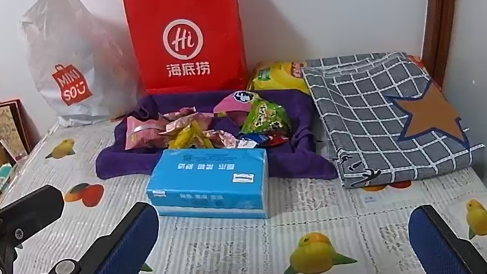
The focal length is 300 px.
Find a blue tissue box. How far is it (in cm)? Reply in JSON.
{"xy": [191, 183], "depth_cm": 35.7}
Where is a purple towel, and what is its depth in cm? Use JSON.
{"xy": [295, 159], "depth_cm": 43.0}
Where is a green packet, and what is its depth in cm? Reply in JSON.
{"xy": [266, 115], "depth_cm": 48.2}
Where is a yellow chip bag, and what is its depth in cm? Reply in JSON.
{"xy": [284, 74], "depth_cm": 63.6}
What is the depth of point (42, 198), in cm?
10.7
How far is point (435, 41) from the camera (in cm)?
66.3
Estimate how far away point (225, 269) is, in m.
0.312
